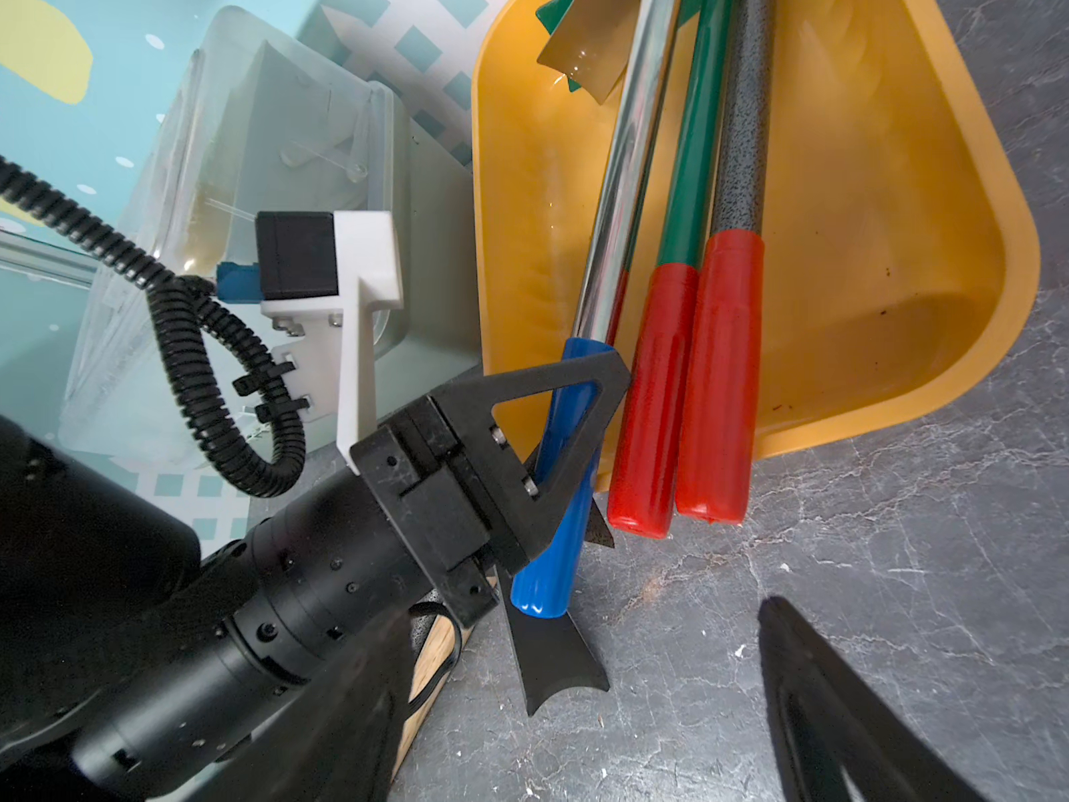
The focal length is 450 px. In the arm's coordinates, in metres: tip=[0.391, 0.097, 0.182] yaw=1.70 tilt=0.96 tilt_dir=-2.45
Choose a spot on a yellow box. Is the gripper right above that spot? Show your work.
Yellow box: pixel (920, 209)
Going straight down, the gripper lands at: (786, 584)
Gap right in the picture: about 0.083 m
Gap up in the picture: about 0.159 m
Picture right, in the arm's axes = (cos(yaw), sin(yaw)) = (cos(1.70), sin(1.70)) = (-0.129, 0.992)
Picture up, in the arm's axes = (-sin(yaw), cos(yaw)) = (-0.992, -0.129)
Move = gap right * picture right + gap up * picture up = 0.083 * (-0.129, 0.992) + 0.159 * (-0.992, -0.129) = (-0.168, 0.062) m
New position = tip + move = (0.391, 0.097) + (-0.168, 0.062) = (0.223, 0.159) m
Distance to move = sqrt((-0.168)^2 + 0.062^2) = 0.179 m
Lined up (within 0.02 m)? 0.179 >= 0.02, so no
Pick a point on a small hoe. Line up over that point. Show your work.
Small hoe: pixel (616, 202)
Going straight down, the gripper lands at: (786, 584)
Gap right in the picture: about -0.031 m
Gap up in the picture: about 0.159 m
Picture right, in the arm's axes = (cos(yaw), sin(yaw)) = (cos(1.70), sin(1.70)) = (-0.129, 0.992)
Picture up, in the arm's axes = (-sin(yaw), cos(yaw)) = (-0.992, -0.129)
Move = gap right * picture right + gap up * picture up = -0.031 * (-0.129, 0.992) + 0.159 * (-0.992, -0.129) = (-0.154, -0.051) m
New position = tip + move = (0.391, 0.097) + (-0.154, -0.051) = (0.237, 0.046) m
Distance to move = sqrt((-0.154)^2 + (-0.051)^2) = 0.162 m
Lined up before the move (within 0.02 m)? 0.162 >= 0.02, so no
